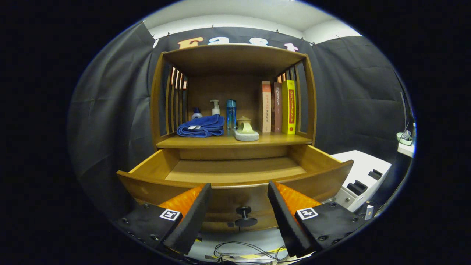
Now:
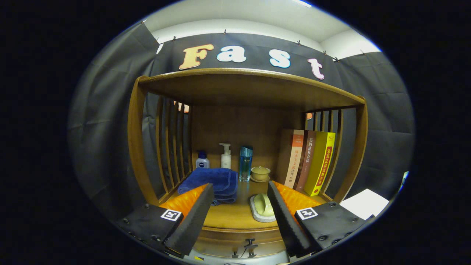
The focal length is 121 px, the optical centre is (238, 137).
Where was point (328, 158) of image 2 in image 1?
[292, 97]
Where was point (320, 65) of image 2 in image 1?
[296, 48]
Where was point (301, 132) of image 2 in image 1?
[268, 82]
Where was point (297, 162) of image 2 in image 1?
[269, 104]
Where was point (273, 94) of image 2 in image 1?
[242, 58]
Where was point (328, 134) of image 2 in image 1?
[287, 80]
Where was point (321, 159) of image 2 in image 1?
[286, 99]
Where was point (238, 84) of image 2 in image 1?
[220, 52]
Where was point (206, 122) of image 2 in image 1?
[200, 87]
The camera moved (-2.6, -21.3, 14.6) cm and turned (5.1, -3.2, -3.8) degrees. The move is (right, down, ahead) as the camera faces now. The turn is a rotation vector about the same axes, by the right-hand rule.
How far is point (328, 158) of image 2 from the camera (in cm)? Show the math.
Same point in image 1: (292, 97)
Lens distortion: too large to triangulate
Estimated depth: about 31.1 cm
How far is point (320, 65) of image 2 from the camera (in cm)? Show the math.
Same point in image 1: (296, 48)
Lens distortion: too large to triangulate
Estimated depth: about 74.9 cm
